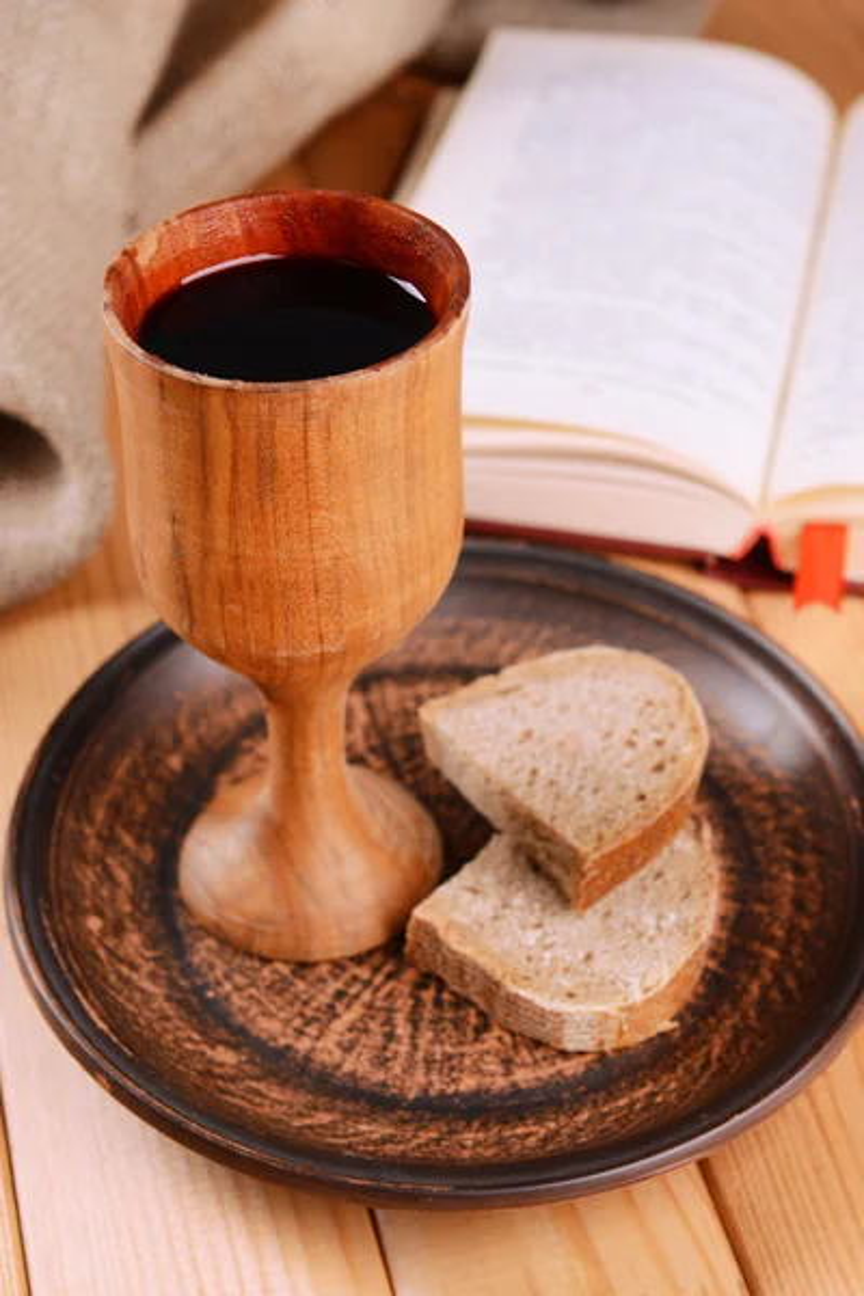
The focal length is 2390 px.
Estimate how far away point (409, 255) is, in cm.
48.3
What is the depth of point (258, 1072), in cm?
51.0
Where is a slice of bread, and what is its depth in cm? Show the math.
Location: (573, 947)
Edges: (407, 951), (709, 936)
Apparent size = √((709 − 407)² + (951 − 936)²) = 302 px
Actual size ≈ 6.7 cm
Distance = focal length × actual size / apparent size = 2390 × 6.7 / 302 = 53.0 cm
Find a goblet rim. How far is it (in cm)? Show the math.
Location: (305, 383)
Edges: (102, 309), (469, 279)
Apparent size = √((469 − 102)² + (309 − 279)²) = 368 px
Actual size ≈ 7.1 cm
Distance = focal length × actual size / apparent size = 2390 × 7.1 / 368 = 46.1 cm
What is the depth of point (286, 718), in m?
0.520
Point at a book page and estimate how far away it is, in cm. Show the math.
Location: (633, 238)
Edges: (586, 35), (690, 463)
Apparent size = √((690 − 586)² + (463 − 35)²) = 440 px
Actual size ≈ 13.3 cm
Distance = focal length × actual size / apparent size = 2390 × 13.3 / 440 = 72.2 cm
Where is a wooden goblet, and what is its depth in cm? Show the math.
Location: (299, 562)
Edges: (286, 193), (312, 957)
Apparent size = √((312 − 286)² + (957 − 193)²) = 764 px
Actual size ≈ 15.3 cm
Distance = focal length × actual size / apparent size = 2390 × 15.3 / 764 = 47.9 cm
